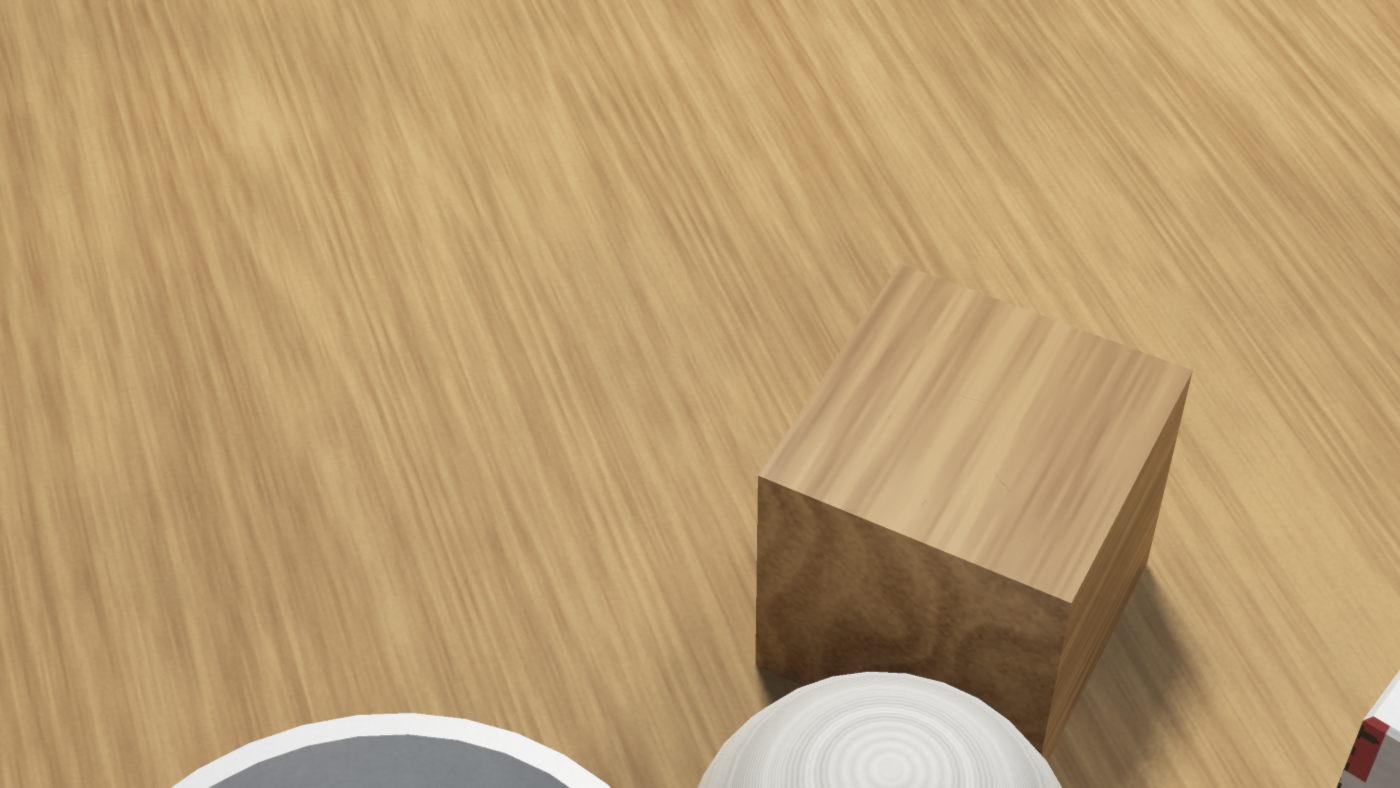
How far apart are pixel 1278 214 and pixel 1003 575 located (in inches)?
5.97

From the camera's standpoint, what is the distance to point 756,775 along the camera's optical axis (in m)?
0.29

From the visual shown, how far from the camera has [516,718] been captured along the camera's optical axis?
35.9 cm

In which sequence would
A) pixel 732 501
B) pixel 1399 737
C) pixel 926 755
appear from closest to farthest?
pixel 1399 737, pixel 926 755, pixel 732 501

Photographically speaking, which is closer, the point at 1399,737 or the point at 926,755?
the point at 1399,737

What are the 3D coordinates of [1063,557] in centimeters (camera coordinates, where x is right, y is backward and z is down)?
(5.2, -31.7, 2.4)

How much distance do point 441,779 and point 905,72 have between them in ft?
0.78

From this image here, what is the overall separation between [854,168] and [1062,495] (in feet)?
0.45

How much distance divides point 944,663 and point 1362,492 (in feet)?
0.32

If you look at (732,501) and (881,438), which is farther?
(732,501)

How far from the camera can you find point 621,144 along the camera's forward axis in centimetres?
45.0

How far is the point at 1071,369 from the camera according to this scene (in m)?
0.34

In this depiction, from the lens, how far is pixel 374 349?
16.28 inches

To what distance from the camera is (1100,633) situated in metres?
0.35

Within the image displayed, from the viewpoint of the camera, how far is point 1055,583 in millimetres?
314

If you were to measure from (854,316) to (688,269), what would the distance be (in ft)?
0.11

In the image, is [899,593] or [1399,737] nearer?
[1399,737]

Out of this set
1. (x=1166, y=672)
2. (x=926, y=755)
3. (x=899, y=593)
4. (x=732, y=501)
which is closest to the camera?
(x=926, y=755)

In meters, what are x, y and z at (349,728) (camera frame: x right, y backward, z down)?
(-0.043, -0.268, 0.041)

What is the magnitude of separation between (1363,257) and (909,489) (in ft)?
0.48

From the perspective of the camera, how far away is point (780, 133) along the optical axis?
1.482ft

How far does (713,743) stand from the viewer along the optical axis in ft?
1.17

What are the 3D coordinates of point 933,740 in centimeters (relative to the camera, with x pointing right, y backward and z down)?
(3.1, -29.1, 4.6)
